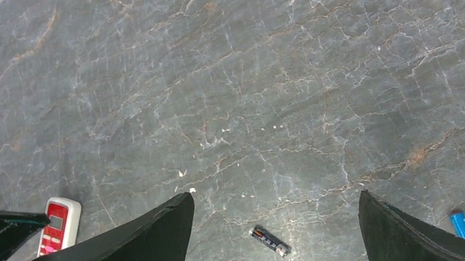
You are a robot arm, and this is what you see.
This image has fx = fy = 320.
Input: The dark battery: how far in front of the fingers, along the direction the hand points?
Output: In the gripper's forward direction, the gap from the tips to the dark battery measures 6.0 cm.
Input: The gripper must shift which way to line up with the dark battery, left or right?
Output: To bring the tool in line with the dark battery, nudge it left.
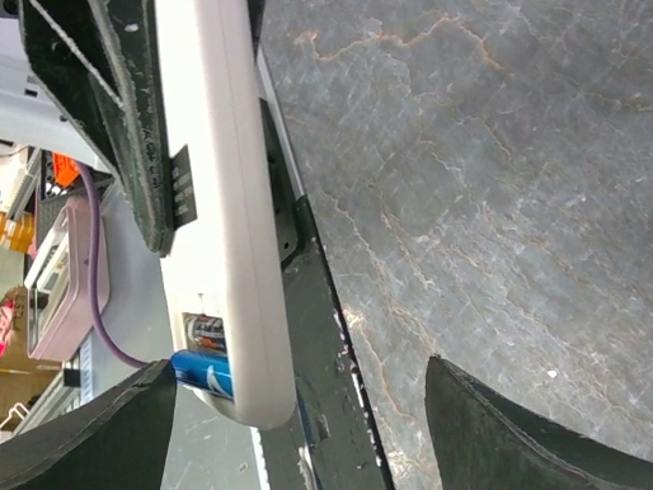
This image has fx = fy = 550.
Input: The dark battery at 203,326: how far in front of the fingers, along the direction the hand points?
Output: In the gripper's forward direction, the gap from the tips to the dark battery at 203,326 measures 0.7 cm.
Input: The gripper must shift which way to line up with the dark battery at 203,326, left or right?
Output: To bring the tool in line with the dark battery at 203,326, nudge it left.
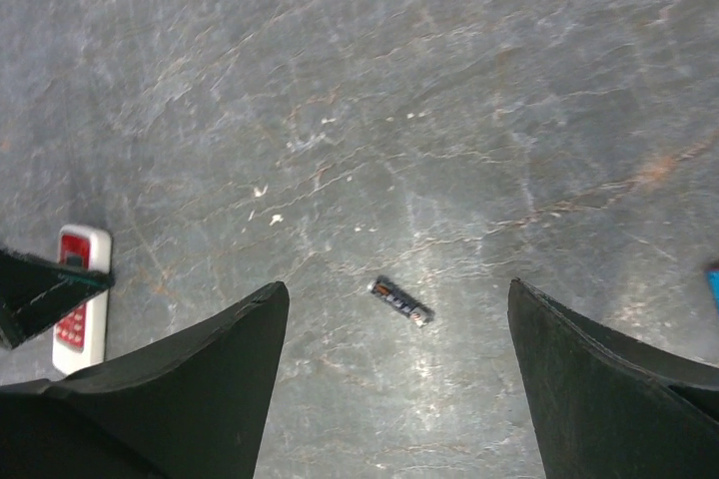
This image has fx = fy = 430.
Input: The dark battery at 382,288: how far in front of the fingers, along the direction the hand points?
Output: In the gripper's forward direction, the gap from the tips to the dark battery at 382,288 measures 6.3 cm.
